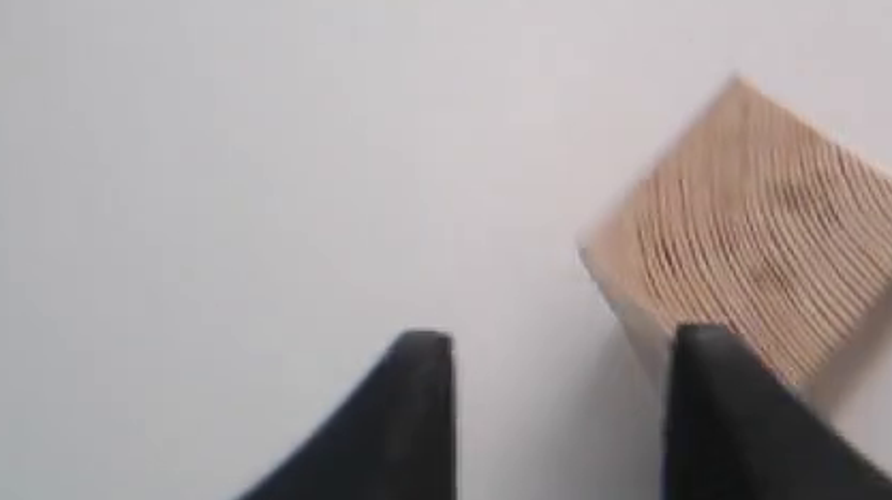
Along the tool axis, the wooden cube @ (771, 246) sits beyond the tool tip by 19.0 cm.
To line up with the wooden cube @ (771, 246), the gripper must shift right.
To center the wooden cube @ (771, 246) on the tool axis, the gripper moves 6.5 cm right and 6.3 cm down.
